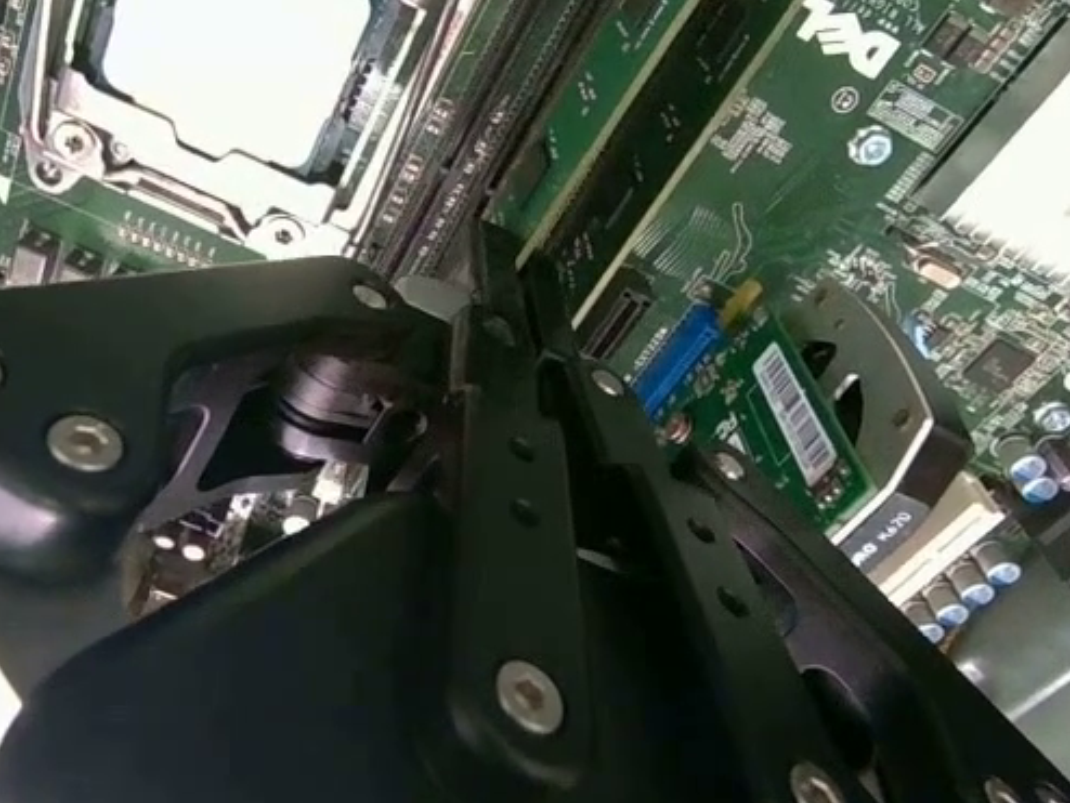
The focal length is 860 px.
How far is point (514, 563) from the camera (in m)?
0.078
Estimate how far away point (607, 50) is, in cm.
15.6
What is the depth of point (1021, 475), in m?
0.203
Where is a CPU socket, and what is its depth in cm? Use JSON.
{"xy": [261, 5], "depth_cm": 15.7}
